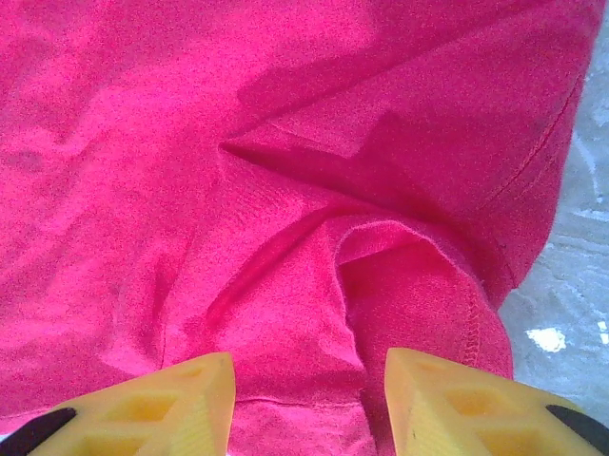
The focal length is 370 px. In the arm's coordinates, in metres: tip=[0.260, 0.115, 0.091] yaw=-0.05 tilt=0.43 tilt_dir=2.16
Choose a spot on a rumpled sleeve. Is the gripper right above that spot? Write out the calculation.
Rumpled sleeve: pixel (400, 275)
Where the gripper would land: (349, 299)
Error right in the image ≈ 0.021 m
Error up in the image ≈ 0.009 m
Image right, in the arm's axes = (cos(yaw), sin(yaw)) = (cos(-0.05), sin(-0.05)) = (0.999, -0.050)
Image up, in the arm's axes = (-sin(yaw), cos(yaw)) = (0.050, 0.999)
Move = error right * image right + error up * image up = 0.021 * (0.999, -0.050) + 0.009 * (0.050, 0.999) = (0.021, 0.008) m
Target = tip + move = (0.260, 0.115) + (0.021, 0.008) = (0.281, 0.123) m
Length of the move = sqrt(0.021^2 + 0.008^2) = 0.022 m
Lined up (within 0.02 m)? 0.022 >= 0.02, so no
